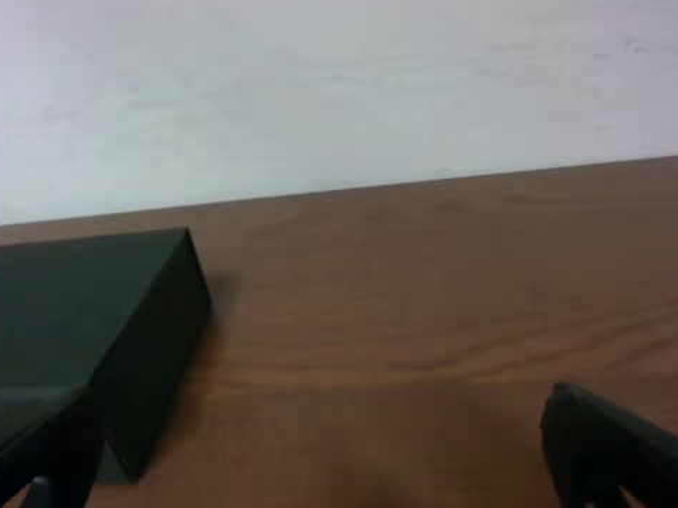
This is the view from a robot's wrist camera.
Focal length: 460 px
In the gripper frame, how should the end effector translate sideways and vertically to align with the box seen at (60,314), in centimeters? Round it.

17 to the left, 9 down

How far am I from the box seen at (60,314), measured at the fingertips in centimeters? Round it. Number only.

27

